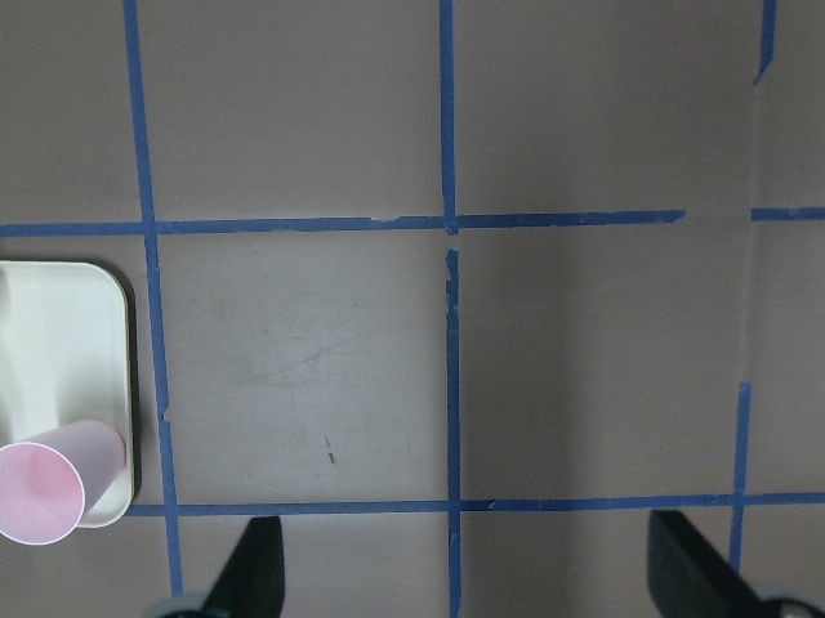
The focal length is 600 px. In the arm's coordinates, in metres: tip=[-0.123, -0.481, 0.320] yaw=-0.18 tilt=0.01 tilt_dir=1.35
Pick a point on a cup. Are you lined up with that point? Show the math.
Cup: at (56, 473)
Spot straight below the gripper: (434, 341)
Gap right in the image: about -0.307 m
Gap up in the image: about -0.097 m
Image right, in the arm's axes = (cos(yaw), sin(yaw)) = (cos(-0.18), sin(-0.18)) = (0.984, -0.179)
Image up, in the arm's axes = (-sin(yaw), cos(yaw)) = (0.179, 0.984)
Move = gap right * image right + gap up * image up = -0.307 * (0.984, -0.179) + (-0.097) * (0.179, 0.984) = (-0.319, -0.040) m
Target = tip + move = (-0.123, -0.481) + (-0.319, -0.040) = (-0.442, -0.521) m
Length of the move = sqrt((-0.319)^2 + (-0.040)^2) = 0.321 m
Lined up (within 0.02 m)? 0.321 >= 0.02, so no
